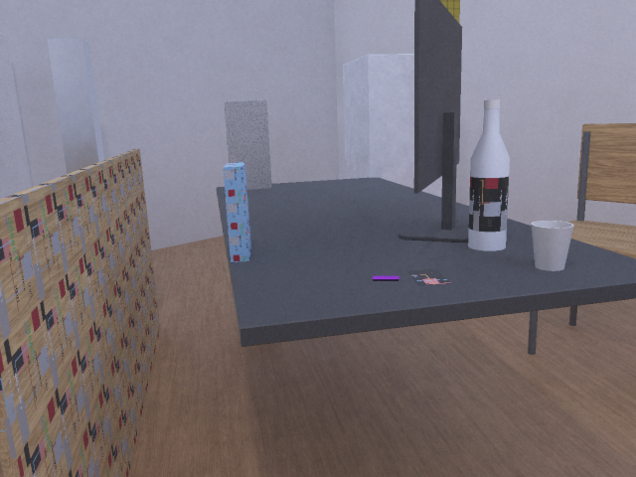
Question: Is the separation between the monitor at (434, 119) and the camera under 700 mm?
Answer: Nope.

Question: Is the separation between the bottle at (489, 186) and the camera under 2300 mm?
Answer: Yep.

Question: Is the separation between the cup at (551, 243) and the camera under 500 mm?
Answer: Nope.

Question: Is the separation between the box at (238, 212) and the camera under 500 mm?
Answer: Nope.

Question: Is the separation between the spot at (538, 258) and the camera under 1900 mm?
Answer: Yep.

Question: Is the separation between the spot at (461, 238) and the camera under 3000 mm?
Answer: Yep.

